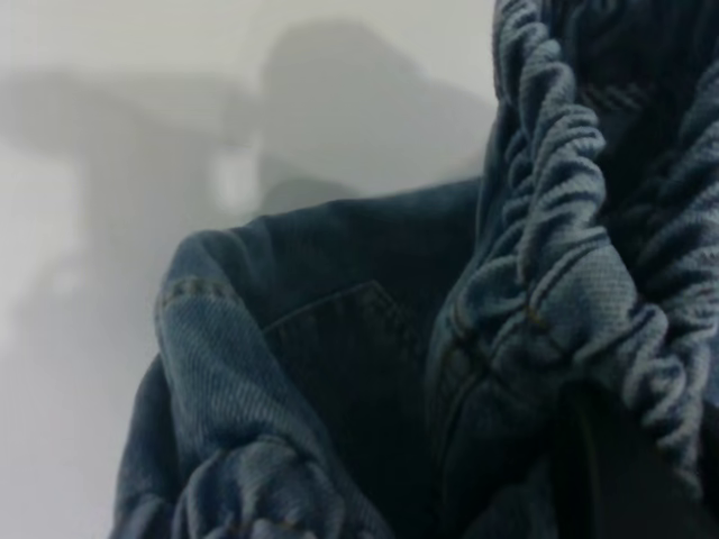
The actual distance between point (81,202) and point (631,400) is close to twenty-one centimetres.
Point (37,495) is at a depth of twenty-six centimetres.
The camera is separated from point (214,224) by twenty-eight centimetres.
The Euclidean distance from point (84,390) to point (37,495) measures four centimetres.
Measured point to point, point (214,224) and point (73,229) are five centimetres apart.
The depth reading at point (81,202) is twenty-six centimetres.
